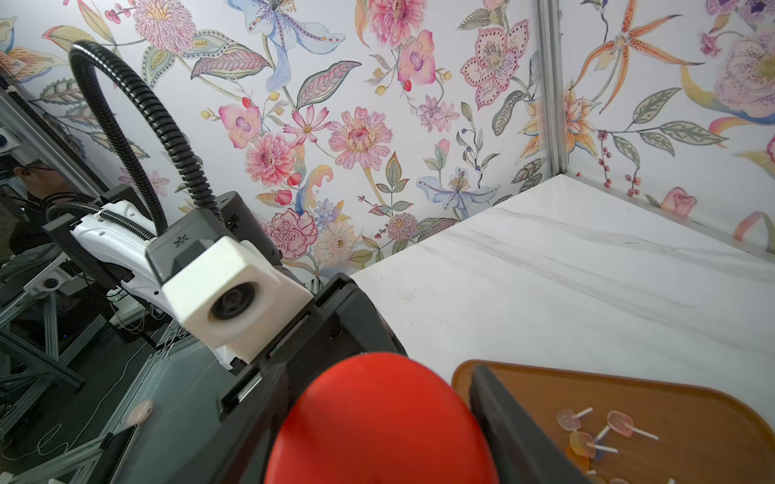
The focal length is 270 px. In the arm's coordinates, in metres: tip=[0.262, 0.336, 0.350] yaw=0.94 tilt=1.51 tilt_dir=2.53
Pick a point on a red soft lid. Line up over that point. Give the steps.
Red soft lid: at (378, 418)
Where the gripper would land: (380, 386)
Error right in the picture ≈ 0.006 m
Error up in the picture ≈ -0.019 m
Picture right, in the arm's axes = (cos(yaw), sin(yaw)) = (cos(0.94), sin(0.94)) = (0.590, 0.808)
Picture up, in the arm's axes = (-sin(yaw), cos(yaw)) = (-0.808, 0.590)
Move = error right × picture right + error up × picture up = 0.006 × (0.590, 0.808) + (-0.019) × (-0.808, 0.590) = (0.019, -0.006) m
Goal = tip + move = (0.262, 0.336) + (0.019, -0.006) = (0.281, 0.330) m
Distance to move = √(0.019² + (-0.006)²) = 0.01992 m
Lined up to begin with (within 0.02 m)? 0.01992 < 0.02, so yes
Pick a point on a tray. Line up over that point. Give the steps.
Tray: at (691, 402)
Where the gripper would land: (380, 386)
Error right in the picture ≈ 0.241 m
Error up in the picture ≈ 0.116 m (measured parallel to the ground, though from here the point appears below the landing spot)
Picture right, in the arm's axes = (cos(yaw), sin(yaw)) = (cos(0.94), sin(0.94)) = (0.590, 0.808)
Picture up, in the arm's axes = (-sin(yaw), cos(yaw)) = (-0.808, 0.590)
Move = error right × picture right + error up × picture up = 0.241 × (0.590, 0.808) + 0.116 × (-0.808, 0.590) = (0.048, 0.263) m
Goal = tip + move = (0.262, 0.336) + (0.048, 0.263) = (0.310, 0.599) m
Distance to move = √(0.048² + 0.263²) = 0.267 m
Lined up to begin with (within 0.02 m)? 0.267 ≥ 0.02, so no
